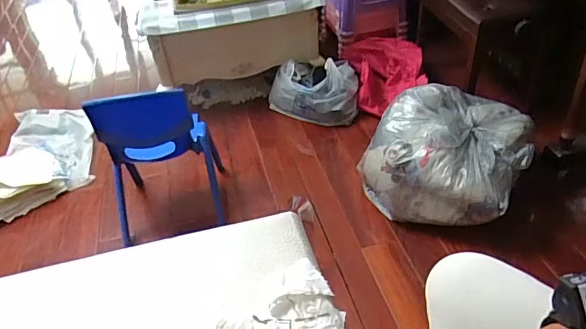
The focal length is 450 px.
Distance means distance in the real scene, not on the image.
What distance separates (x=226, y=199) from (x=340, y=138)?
553 mm

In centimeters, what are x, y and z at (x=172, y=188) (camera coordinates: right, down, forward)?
(-46.2, 9.1, 173.3)

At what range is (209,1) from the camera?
6.210 ft

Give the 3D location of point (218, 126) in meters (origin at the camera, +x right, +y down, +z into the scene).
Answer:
(-0.332, -0.172, 2.024)

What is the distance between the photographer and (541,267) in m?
1.36

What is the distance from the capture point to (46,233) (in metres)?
1.59

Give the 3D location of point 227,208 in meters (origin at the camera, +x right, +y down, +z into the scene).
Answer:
(-0.244, 0.163, 1.684)

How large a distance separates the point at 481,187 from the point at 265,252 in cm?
105.0

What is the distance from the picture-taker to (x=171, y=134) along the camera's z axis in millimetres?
1358

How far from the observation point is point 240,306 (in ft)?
1.46

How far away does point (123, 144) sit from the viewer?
1341 millimetres

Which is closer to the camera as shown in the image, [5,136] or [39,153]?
[39,153]

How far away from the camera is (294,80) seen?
1.98 meters

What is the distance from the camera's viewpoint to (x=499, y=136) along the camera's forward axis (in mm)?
1442

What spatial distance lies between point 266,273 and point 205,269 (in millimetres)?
67

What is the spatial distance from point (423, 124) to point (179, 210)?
0.95 meters

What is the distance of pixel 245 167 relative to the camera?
1.85 metres

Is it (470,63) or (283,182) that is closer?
(283,182)

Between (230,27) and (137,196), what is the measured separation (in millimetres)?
780

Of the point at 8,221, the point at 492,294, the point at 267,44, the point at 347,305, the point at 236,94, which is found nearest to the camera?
the point at 492,294

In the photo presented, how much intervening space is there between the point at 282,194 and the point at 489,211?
72.3cm

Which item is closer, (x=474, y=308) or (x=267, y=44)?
(x=474, y=308)

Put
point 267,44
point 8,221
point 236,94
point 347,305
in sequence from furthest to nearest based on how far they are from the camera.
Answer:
point 236,94 > point 267,44 > point 8,221 > point 347,305
